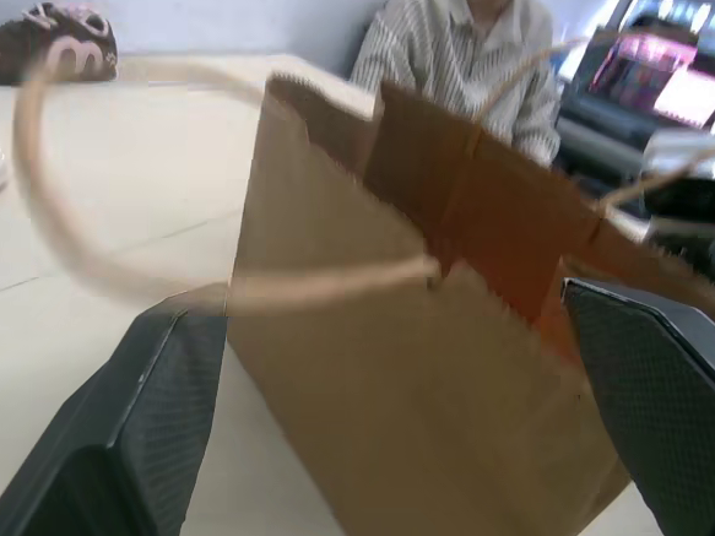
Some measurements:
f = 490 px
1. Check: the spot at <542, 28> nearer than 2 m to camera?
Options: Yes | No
Yes
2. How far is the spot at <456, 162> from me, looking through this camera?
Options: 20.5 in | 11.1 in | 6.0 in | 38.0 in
11.1 in
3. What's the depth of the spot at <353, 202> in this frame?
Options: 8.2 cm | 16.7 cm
16.7 cm
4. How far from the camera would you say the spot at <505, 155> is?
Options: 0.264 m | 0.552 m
0.264 m
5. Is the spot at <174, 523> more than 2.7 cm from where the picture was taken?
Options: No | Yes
Yes
